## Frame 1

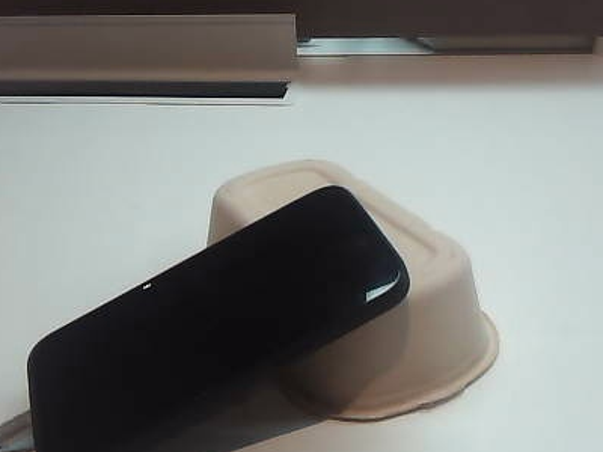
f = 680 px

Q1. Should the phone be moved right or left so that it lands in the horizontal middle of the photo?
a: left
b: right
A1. b: right

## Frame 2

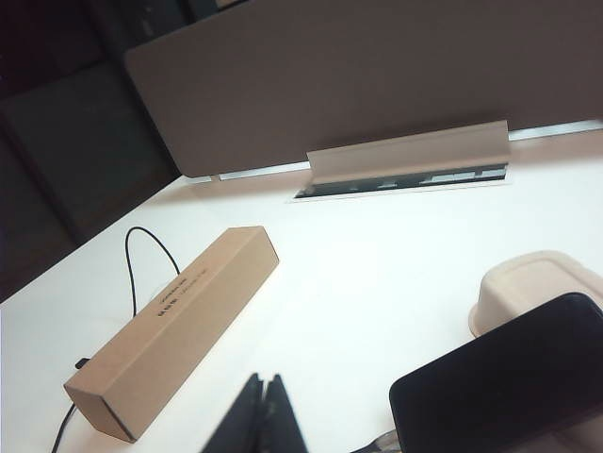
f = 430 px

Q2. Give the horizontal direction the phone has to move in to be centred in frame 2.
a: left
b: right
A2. a: left

